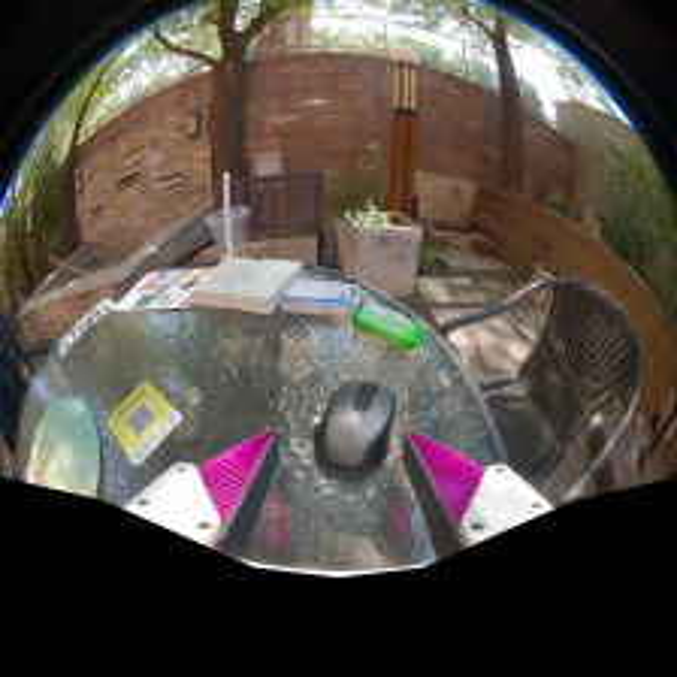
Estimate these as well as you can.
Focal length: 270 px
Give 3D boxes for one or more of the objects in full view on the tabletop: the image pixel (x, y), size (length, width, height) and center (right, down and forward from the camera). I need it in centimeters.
1. gray computer mouse: [352, 442]; [8.2, 5.6, 3.7]; [1.6, 7.5, 21.4] cm

